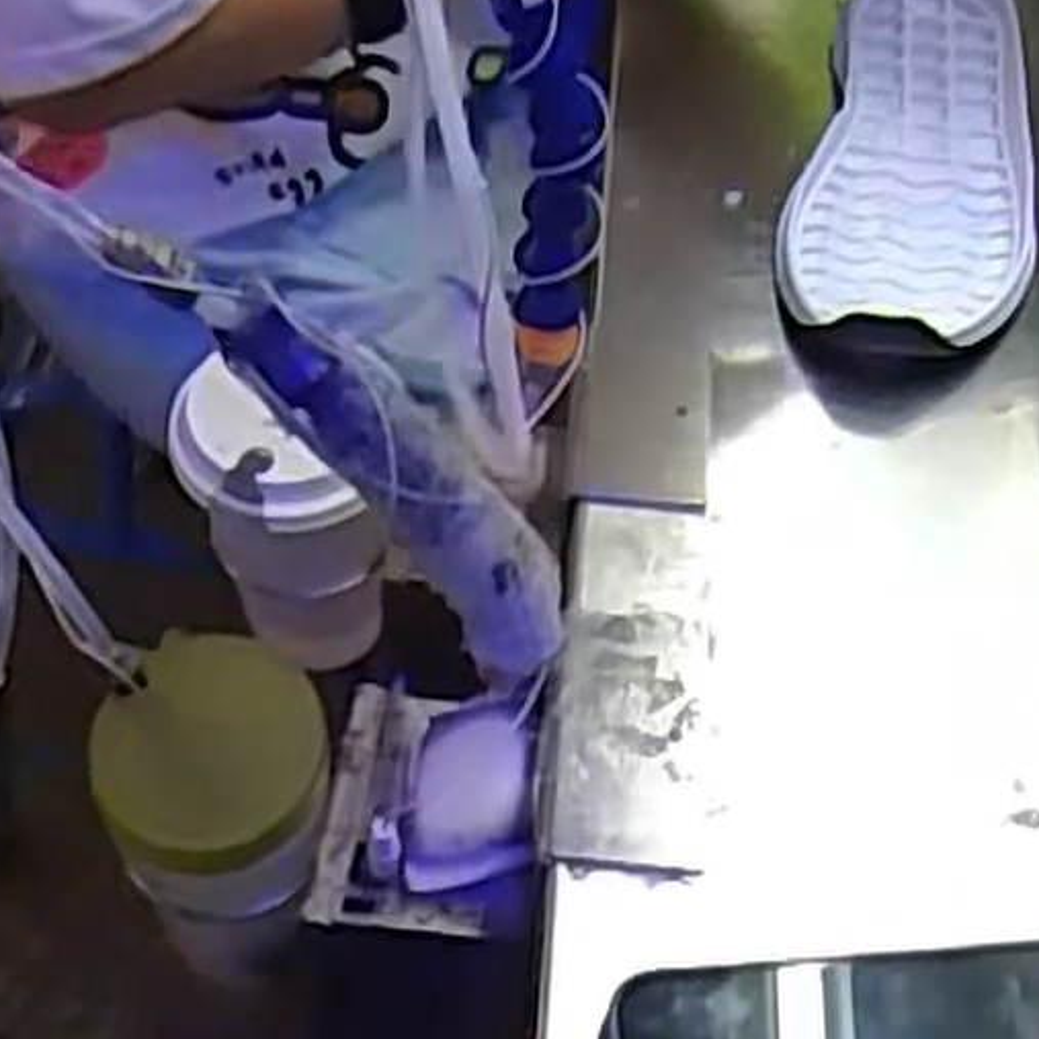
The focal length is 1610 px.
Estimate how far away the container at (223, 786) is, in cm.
55.2
